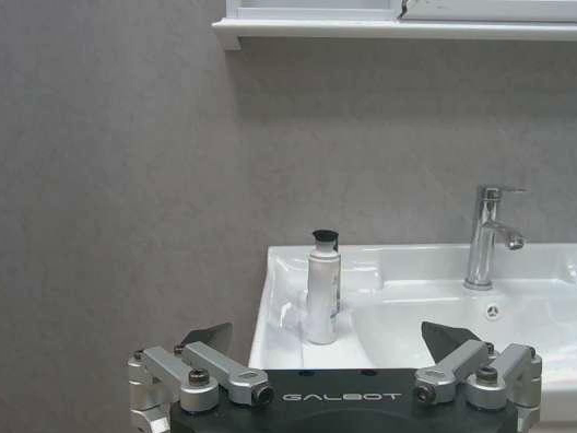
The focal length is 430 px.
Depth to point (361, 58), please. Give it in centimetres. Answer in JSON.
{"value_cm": 78.3}

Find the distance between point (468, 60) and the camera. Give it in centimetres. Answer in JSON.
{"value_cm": 78.3}

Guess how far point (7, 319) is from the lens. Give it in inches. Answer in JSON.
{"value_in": 33.3}

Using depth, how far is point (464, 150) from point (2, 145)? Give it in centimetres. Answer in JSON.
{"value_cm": 85.9}

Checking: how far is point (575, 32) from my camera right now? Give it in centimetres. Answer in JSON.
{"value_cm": 67.1}

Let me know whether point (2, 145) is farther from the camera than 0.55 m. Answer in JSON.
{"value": true}

